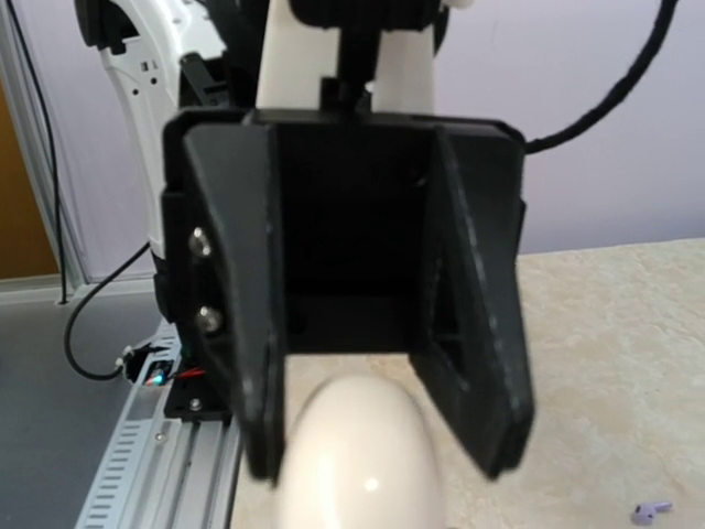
In the real scene, the point at (278, 411) and the point at (232, 116) are separated by 92 mm, point to point.
In the real scene, the point at (145, 25) and the point at (122, 86) are separated by 129 mm, point to point.
In the real scene, the point at (666, 162) and the point at (210, 202) are separated by 820 mm, point to point.
Looking at the point at (122, 86) and the point at (666, 162), the one further back is the point at (666, 162).
